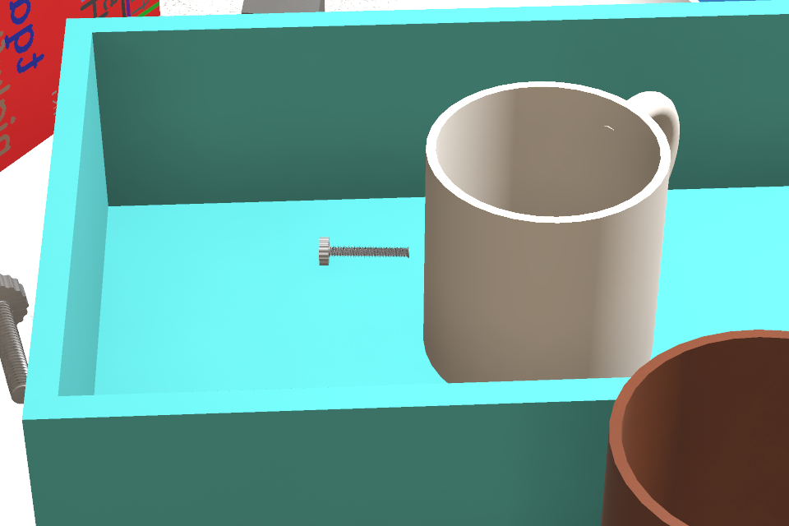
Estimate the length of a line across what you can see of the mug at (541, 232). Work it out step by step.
True size ≈ 7.3 cm
Edges: (425, 231), (663, 234)
Apparent size = √((663 - 425)² + (234 - 231)²) = 238 px
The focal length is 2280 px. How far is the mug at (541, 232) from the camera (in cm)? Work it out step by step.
Depth = focal length · true size / apparent size = 2280 · 7.3 / 238 = 69.9 cm
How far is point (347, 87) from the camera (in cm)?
77.6
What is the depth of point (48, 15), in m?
0.813
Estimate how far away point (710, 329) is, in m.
0.750
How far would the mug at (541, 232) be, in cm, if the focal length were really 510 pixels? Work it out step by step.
Depth = focal length · true size / apparent size = 510 · 7.3 / 238 = 15.6 cm
